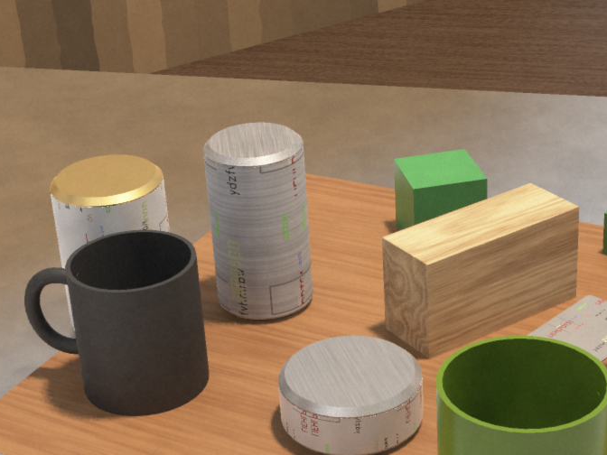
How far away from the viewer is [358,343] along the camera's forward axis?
0.837m

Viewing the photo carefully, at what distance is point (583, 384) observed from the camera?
2.305 feet

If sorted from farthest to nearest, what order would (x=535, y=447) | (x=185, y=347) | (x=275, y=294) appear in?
(x=275, y=294) → (x=185, y=347) → (x=535, y=447)

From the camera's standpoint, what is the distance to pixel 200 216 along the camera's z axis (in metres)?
1.085

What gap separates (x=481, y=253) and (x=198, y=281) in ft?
0.592

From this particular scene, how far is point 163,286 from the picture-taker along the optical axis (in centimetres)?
81.0

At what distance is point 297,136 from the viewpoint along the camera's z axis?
2.975ft

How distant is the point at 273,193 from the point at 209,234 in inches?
6.96

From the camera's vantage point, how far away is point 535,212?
90.4 cm

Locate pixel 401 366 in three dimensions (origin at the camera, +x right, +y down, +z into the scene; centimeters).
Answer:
(5.8, 8.2, 81.1)

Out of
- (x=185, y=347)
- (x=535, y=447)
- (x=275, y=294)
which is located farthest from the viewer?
(x=275, y=294)

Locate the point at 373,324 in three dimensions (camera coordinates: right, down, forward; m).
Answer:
(0.047, 0.065, 0.923)

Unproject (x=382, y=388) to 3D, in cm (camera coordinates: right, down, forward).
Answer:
(4.5, 9.3, 79.2)

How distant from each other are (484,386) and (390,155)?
0.467 m

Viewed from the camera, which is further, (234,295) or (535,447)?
(234,295)

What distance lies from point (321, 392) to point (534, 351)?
13.8cm

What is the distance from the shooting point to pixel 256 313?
3.044ft

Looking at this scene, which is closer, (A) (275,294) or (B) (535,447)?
(B) (535,447)

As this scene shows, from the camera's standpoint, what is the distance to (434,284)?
2.820 ft

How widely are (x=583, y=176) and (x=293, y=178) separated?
315 millimetres

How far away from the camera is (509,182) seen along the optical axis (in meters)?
1.105

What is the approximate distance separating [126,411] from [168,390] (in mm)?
29
